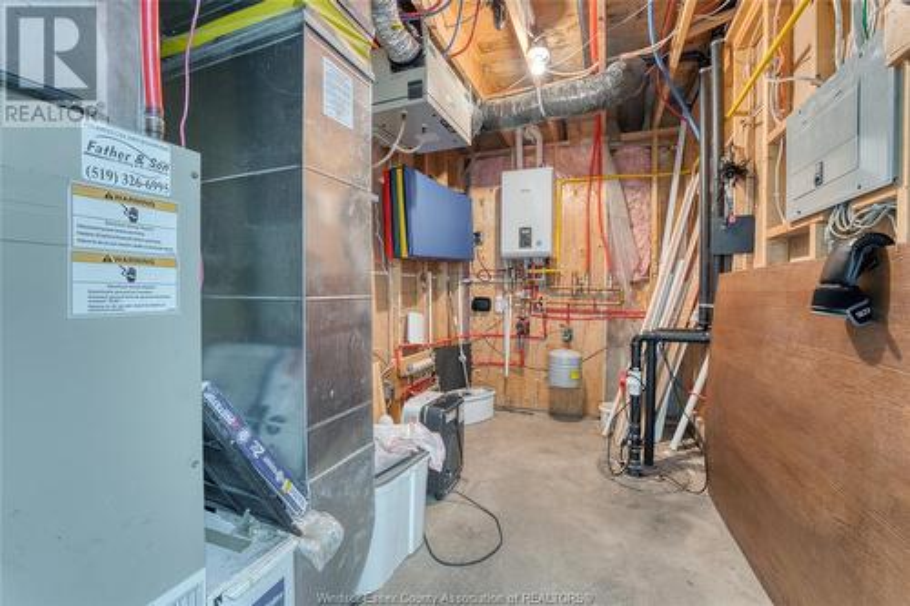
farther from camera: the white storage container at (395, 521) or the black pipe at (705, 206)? the black pipe
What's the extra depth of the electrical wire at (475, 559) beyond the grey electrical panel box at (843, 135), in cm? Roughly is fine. 44 centimeters
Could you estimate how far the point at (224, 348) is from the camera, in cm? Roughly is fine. 163 centimeters
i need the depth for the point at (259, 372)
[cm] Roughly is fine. 158 centimeters
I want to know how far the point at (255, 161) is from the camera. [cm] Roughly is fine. 157 centimeters
